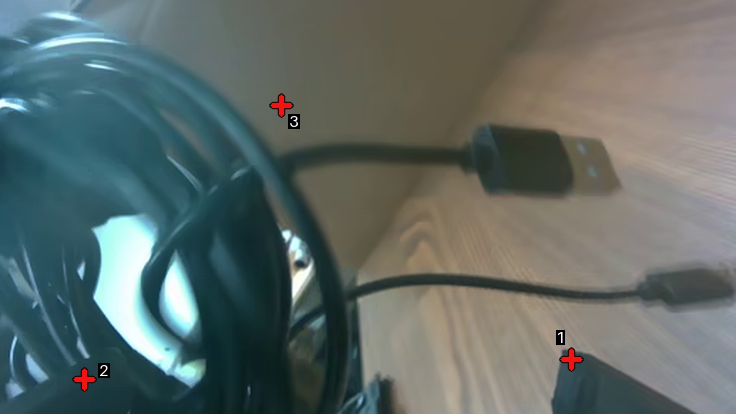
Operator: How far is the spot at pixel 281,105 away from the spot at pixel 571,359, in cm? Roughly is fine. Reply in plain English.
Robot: Taking depth into account, the spot at pixel 281,105 and the spot at pixel 571,359 are 82 centimeters apart.
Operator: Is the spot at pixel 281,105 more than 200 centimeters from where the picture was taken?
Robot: Nope.
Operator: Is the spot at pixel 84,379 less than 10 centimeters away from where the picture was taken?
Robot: Yep.
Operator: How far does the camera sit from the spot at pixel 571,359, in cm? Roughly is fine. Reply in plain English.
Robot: The camera is separated from the spot at pixel 571,359 by 9 centimeters.
